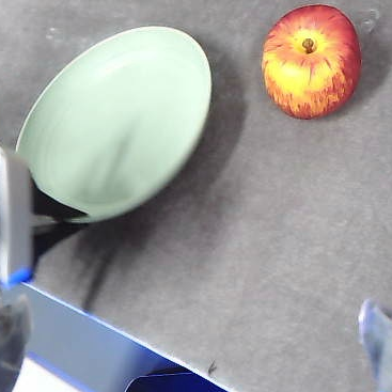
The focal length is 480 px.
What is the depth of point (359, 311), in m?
0.316
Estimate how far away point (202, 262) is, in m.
0.370
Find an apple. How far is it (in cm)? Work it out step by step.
Location: (311, 61)
Opposite edges: (298, 7), (325, 116)
Size in the image = sqrt((325 - 298)**2 + (116 - 7)**2) = 112 px
True size ~ 7.7 cm
Depth = focal length * true size / size in the image = 480 * 7.7 / 112 = 33.0 cm
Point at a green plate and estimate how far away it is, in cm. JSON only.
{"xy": [117, 116], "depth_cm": 45.2}
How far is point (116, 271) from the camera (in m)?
0.395
